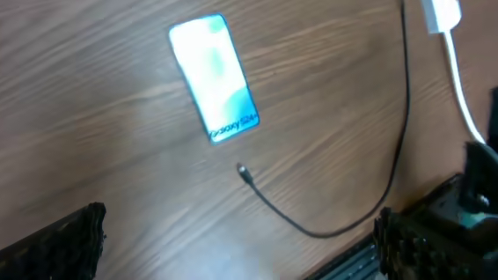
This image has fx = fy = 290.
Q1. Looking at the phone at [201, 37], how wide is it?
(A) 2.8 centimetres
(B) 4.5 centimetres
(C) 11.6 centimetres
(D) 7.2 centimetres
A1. (D)

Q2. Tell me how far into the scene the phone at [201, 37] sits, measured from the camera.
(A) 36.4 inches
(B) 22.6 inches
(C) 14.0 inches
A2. (C)

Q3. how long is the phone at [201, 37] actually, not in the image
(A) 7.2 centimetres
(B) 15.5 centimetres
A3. (B)

